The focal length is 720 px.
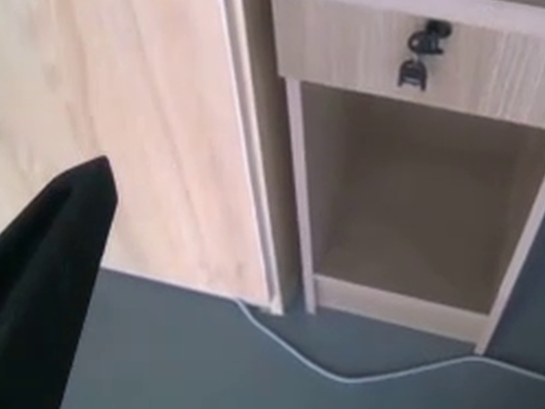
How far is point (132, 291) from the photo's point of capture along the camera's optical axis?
3.644ft

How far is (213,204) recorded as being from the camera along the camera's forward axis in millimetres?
811

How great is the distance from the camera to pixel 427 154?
3.500 feet

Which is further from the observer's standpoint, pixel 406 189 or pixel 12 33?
pixel 406 189

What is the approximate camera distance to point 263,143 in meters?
0.726

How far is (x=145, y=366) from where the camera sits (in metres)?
1.038

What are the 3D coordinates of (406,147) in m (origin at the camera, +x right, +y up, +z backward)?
(0.206, 0.086, -1.073)

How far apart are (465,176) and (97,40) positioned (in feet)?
1.993

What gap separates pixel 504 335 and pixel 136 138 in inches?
24.20

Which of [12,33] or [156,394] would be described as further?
[156,394]

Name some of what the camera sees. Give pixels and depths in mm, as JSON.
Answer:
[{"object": "open cubby", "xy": [412, 195], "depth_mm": 1025}]

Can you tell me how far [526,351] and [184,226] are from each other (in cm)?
53.0

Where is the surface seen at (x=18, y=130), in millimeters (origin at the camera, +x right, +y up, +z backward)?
(-279, 81, -797)

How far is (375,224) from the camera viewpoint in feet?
3.287

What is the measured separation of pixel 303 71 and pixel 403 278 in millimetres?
427

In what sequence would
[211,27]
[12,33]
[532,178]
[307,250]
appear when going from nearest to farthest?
1. [211,27]
2. [12,33]
3. [532,178]
4. [307,250]

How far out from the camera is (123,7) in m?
0.597

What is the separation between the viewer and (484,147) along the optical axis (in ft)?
3.465
